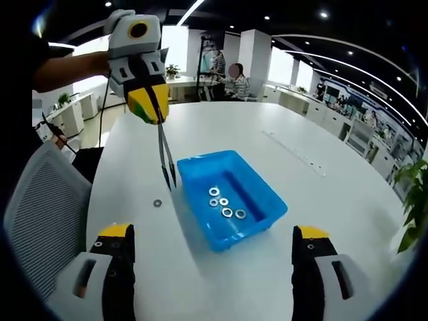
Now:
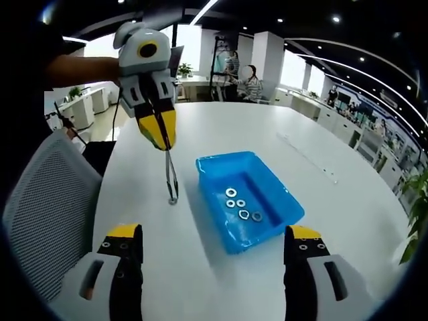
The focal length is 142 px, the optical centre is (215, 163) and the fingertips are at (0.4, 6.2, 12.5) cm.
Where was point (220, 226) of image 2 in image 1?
[203, 225]
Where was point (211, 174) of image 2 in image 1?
[193, 175]
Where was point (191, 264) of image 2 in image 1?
[177, 262]
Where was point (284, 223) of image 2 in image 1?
[267, 219]
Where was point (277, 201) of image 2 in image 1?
[260, 198]
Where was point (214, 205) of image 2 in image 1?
[197, 205]
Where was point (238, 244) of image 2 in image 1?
[222, 242]
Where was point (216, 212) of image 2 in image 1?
[199, 211]
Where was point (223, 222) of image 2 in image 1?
[206, 221]
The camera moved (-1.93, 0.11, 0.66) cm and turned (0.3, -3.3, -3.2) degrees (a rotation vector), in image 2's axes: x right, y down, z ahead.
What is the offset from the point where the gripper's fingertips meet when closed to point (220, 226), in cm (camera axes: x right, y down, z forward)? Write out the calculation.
In image 1: (203, 225)
Lens distortion: too large to triangulate
Depth by eye ≈ 18.6 cm
Right of the camera ≈ 0.7 cm
Down from the camera ≈ 8.9 cm
From the fingertips = (right, down, depth) − fingertips = (0.7, 8.9, 18.6) − (0.4, 6.2, 12.5) = (0.3, 2.7, 6.1) cm
Would the fingertips close on that exact spot? no
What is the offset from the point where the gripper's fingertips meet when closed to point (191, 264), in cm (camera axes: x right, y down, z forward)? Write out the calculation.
In image 1: (177, 262)
Lens distortion: too large to triangulate
Depth by eye ≈ 15.2 cm
Right of the camera ≈ -3.2 cm
Down from the camera ≈ 13.5 cm
From the fingertips = (right, down, depth) − fingertips = (-3.2, 13.5, 15.2) − (0.4, 6.2, 12.5) = (-3.6, 7.3, 2.7) cm
Would the fingertips close on that exact spot? no
